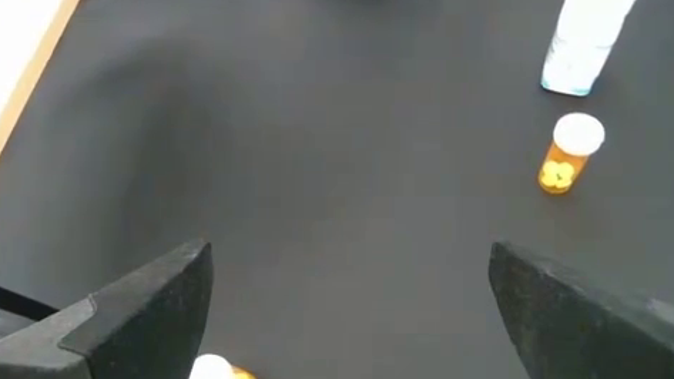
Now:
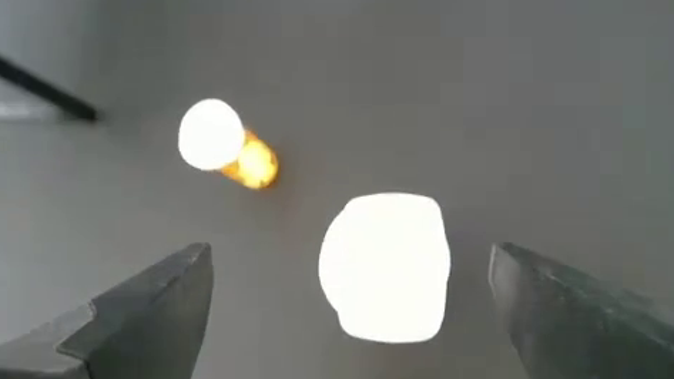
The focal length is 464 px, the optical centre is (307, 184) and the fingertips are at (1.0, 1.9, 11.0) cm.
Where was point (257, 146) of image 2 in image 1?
[243, 376]
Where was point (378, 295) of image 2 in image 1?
out of view
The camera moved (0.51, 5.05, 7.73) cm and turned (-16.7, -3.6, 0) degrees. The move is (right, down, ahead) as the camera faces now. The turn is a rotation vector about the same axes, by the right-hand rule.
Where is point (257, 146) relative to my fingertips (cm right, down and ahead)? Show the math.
Match in image 1: (243, 376)
Lens distortion: small
Without the rotation = (243, 376) rotated by (16.7, 3.6, 0) degrees = (276, 230)
Disparity in y = 230 − 146 = 84 px
Pixels from centre = 230 − 184 = 46 px
Depth = (focal length × move down − pixels from centre × move ahead) ÷ disparity = (464 × 5.05 − 46 × 7.73) ÷ 84 = (2343.2 − 355.58) ÷ 84 = 1987.62 ÷ 84 = 23.7 cm
Right of the camera = (x − centre x) × depth ÷ focal length = (257 − 307) × 23.7 ÷ 464 = -2.6 cm
Down from the camera = (y − centre y) × depth ÷ focal length = (146 − 184) × 23.7 ÷ 464 = -1.9 cm
Offset = (right, down, depth) − fingertips = (-2.6, -1.9, 23.7) − (1.0, 1.9, 11.0) = (-3.6, -3.8, 12.7) cm
If I closed now, would that point be between the fingertips? no
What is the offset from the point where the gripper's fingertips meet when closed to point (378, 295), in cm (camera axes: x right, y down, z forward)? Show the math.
Match in image 1: out of view, so can't triangulate
Depth by eye ≈ 14.1 cm
Right of the camera = (x − centre x) × depth ÷ focal length = (378 − 307) × 14.1 ÷ 464 = 2.2 cm
Down from the camera = (y − centre y) × depth ÷ focal length = (295 − 184) × 14.1 ÷ 464 = 3.4 cm
Offset = (right, down, depth) − fingertips = (2.2, 3.4, 14.1) − (1.0, 1.9, 11.0) = (1.2, 1.5, 3.1) cm
If I closed now, would that point be between the fingertips? no
